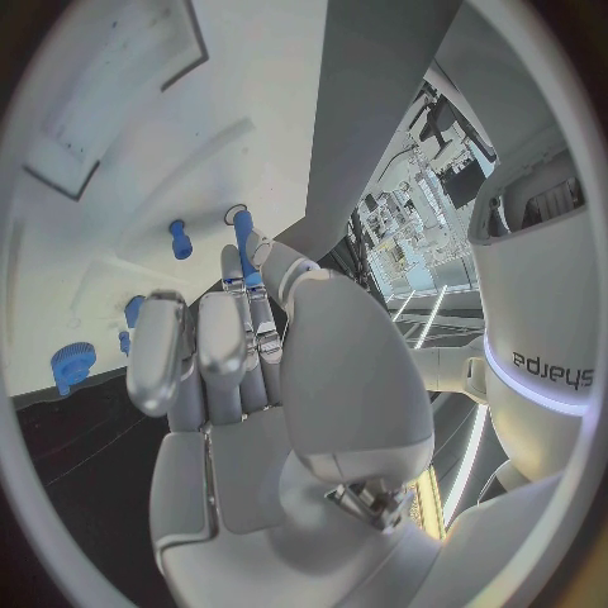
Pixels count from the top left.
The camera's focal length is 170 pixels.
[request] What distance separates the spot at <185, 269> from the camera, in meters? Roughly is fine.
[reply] 0.15
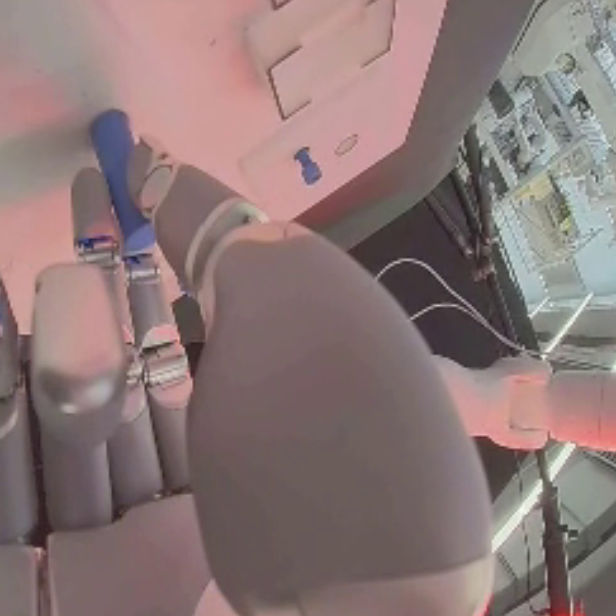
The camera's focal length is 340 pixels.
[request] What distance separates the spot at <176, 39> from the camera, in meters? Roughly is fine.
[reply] 0.11
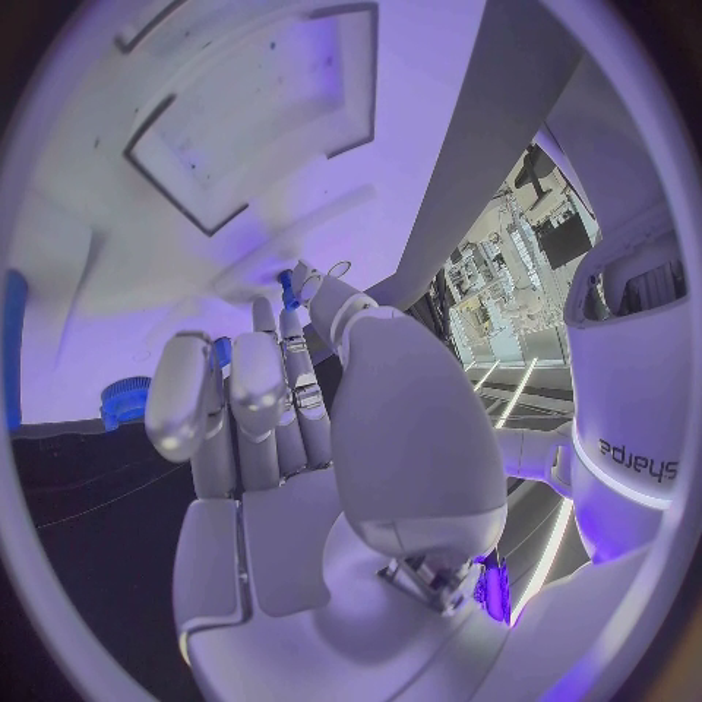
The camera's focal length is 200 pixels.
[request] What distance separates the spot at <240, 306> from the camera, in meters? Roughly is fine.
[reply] 0.14
